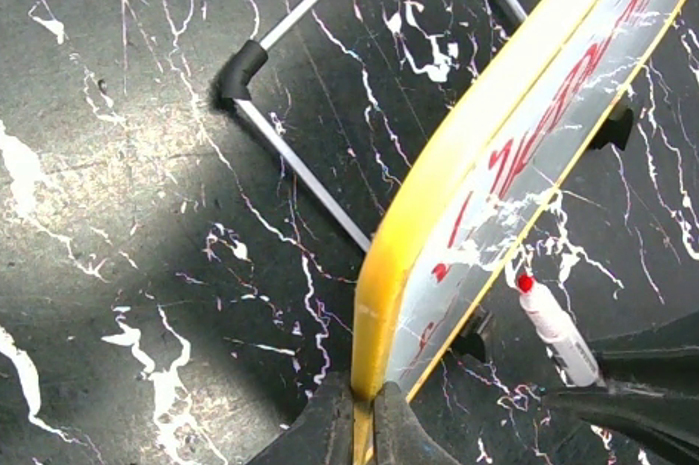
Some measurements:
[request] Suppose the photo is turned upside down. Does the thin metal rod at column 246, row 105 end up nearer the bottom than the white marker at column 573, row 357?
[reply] Yes
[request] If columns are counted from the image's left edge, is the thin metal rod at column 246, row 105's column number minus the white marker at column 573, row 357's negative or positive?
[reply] Negative
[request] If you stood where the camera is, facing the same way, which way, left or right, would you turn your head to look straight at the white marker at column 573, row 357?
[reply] Right
